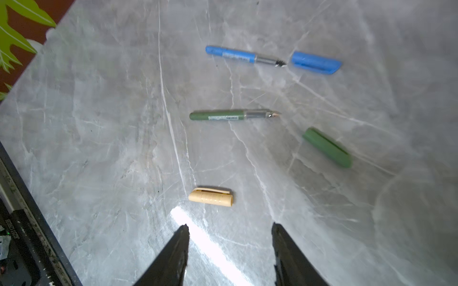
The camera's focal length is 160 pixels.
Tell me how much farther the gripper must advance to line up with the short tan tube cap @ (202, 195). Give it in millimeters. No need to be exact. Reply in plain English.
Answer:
Looks like 96 millimeters.
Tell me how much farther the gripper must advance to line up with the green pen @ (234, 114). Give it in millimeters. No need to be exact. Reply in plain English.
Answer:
Looks like 147 millimeters.
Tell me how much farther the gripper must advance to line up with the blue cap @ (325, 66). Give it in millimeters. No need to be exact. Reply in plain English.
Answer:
Looks like 158 millimeters.
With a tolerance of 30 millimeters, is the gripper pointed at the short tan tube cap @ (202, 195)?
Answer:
no
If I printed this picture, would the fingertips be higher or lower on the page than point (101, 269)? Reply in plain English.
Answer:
In the picture, the fingertips appear higher than point (101, 269).
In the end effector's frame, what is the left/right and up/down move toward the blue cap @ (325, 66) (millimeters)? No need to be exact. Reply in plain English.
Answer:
120 millimeters right and 78 millimeters up.
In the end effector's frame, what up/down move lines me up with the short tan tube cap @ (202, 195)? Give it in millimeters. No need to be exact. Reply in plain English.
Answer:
It's 63 millimeters down.
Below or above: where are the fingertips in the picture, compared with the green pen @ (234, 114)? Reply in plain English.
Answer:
The fingertips appear below the green pen @ (234, 114) in the picture.
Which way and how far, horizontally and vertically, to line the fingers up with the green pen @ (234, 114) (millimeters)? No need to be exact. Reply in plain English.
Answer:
Adjust 7 millimeters right and 22 millimeters up.
